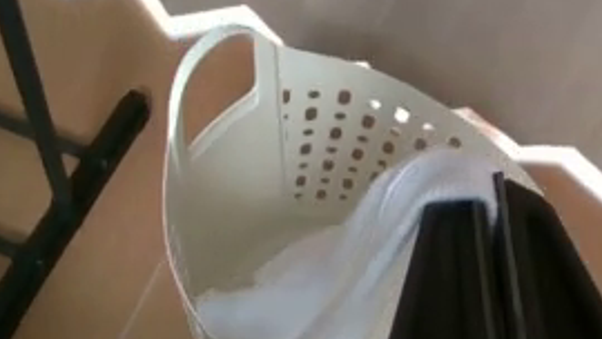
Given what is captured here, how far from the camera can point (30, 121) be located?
0.839 m

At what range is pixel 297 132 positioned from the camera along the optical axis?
0.891 m

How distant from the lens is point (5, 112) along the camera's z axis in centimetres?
110.9

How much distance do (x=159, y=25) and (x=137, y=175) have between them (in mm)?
277

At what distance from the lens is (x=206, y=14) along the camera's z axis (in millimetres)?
1225

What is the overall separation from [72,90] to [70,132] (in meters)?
0.076

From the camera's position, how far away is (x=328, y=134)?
899 mm

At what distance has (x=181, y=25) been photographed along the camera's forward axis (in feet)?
4.033

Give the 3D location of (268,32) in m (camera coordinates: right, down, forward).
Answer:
(-0.045, -0.217, 1.213)

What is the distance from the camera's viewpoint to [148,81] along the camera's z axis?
117.4 cm

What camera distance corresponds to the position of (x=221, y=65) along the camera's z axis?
1206 millimetres

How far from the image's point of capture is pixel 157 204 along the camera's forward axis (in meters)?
1.066

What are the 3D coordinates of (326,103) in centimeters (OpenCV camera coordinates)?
(3.3, -7.5, 85.5)

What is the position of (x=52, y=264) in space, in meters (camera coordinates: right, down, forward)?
(-0.314, 0.125, 0.996)
